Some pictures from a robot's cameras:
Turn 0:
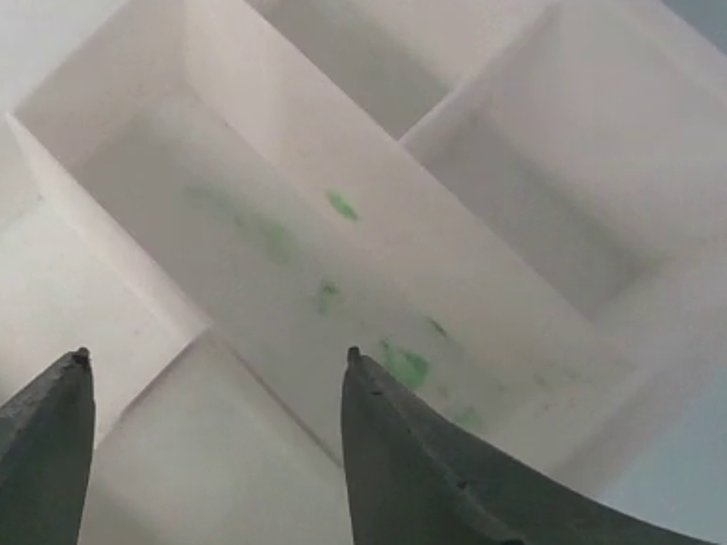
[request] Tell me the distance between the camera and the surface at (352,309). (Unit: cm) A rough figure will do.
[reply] roughly 20 cm
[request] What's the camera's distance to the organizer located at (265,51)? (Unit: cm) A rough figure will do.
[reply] roughly 18 cm
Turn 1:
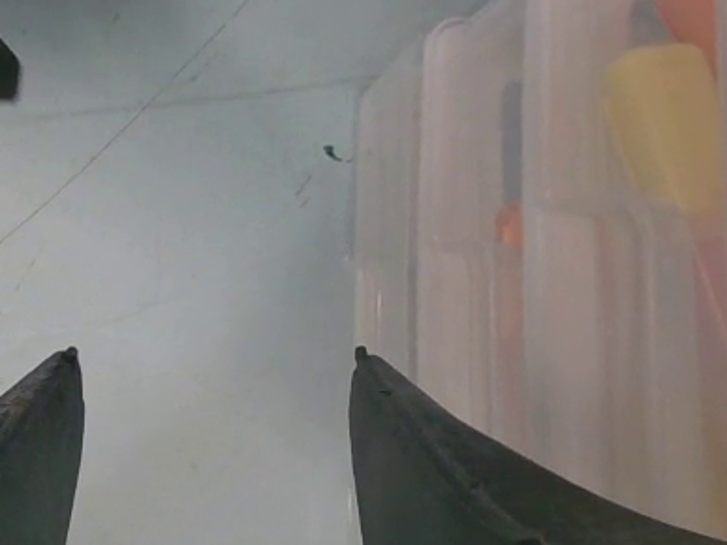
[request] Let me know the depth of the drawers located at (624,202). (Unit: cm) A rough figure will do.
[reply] roughly 18 cm
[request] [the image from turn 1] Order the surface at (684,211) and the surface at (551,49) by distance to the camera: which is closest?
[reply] the surface at (684,211)
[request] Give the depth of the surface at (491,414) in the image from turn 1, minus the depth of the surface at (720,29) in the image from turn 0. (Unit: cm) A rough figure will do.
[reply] -29 cm
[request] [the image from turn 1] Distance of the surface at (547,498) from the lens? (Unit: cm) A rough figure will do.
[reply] roughly 9 cm
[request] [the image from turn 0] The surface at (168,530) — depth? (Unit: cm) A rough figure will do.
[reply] roughly 17 cm
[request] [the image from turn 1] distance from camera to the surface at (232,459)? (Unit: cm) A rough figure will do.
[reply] roughly 31 cm
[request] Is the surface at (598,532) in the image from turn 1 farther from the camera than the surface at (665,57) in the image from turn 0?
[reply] nope
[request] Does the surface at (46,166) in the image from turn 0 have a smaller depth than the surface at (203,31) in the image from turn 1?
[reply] yep
